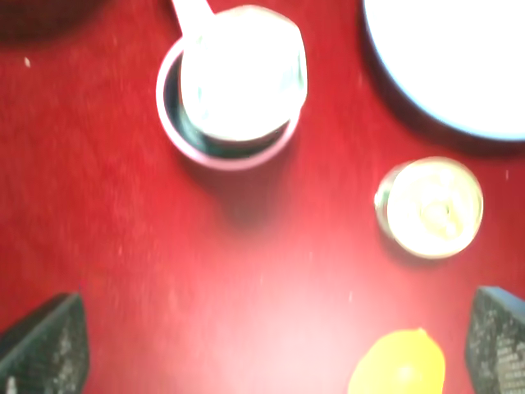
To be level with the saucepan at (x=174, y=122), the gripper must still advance 19 centimeters.
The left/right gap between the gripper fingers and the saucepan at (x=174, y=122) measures 6 centimeters to the left.
